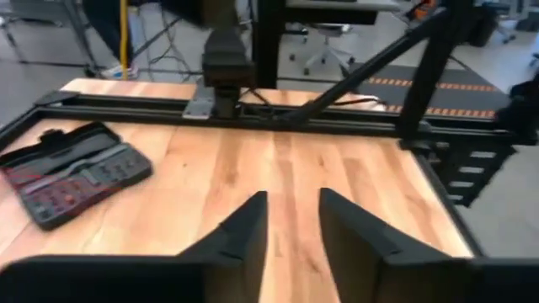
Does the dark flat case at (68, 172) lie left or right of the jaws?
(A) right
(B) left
(B) left
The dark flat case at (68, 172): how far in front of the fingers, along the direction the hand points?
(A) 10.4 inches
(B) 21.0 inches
(A) 10.4 inches
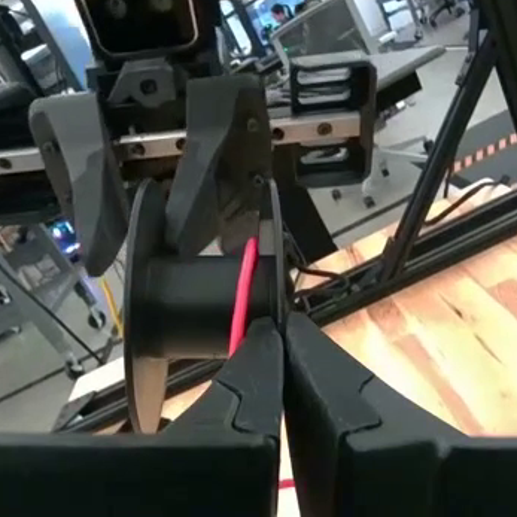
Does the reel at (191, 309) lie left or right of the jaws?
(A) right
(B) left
(B) left
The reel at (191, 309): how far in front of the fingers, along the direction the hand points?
0.5 inches
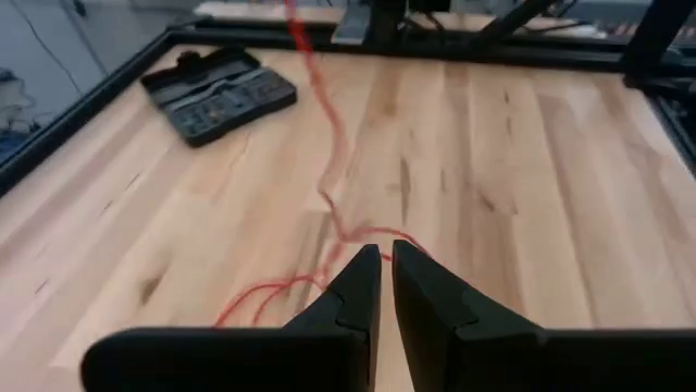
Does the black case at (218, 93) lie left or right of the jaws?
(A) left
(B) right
(A) left
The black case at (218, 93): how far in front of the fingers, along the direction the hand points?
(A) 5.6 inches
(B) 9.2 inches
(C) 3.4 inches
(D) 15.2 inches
(D) 15.2 inches
